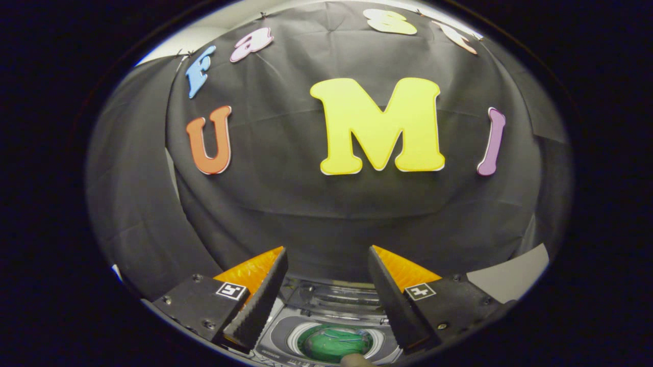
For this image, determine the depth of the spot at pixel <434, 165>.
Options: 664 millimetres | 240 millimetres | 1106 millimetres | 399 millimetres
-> 399 millimetres
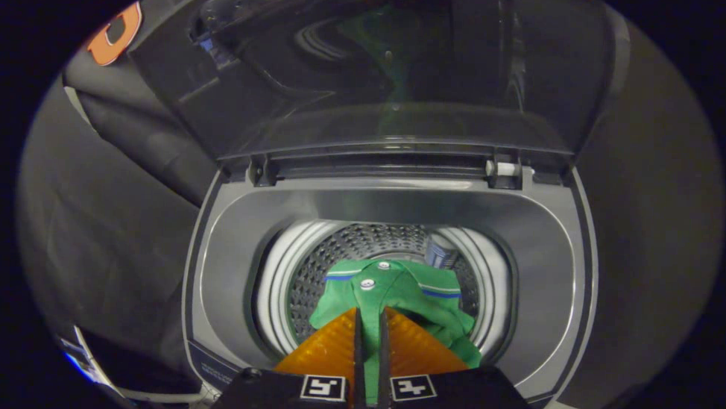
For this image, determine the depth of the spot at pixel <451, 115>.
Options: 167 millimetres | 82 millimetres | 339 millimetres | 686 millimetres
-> 167 millimetres
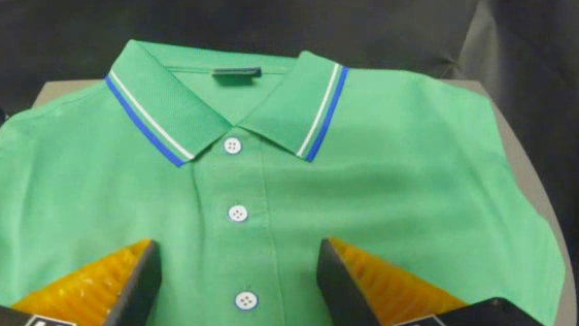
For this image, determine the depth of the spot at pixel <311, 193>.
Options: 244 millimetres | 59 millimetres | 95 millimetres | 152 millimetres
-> 152 millimetres
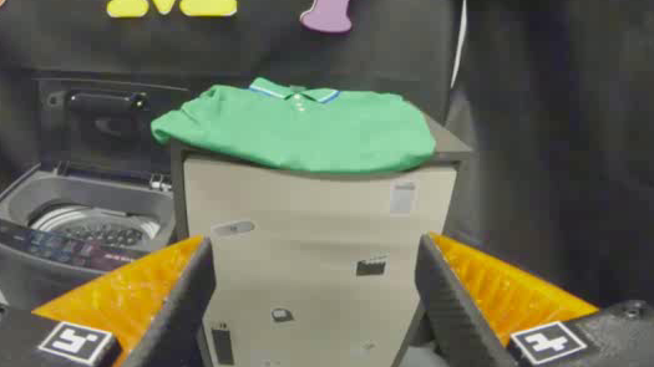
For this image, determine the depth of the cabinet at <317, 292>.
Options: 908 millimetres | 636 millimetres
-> 636 millimetres
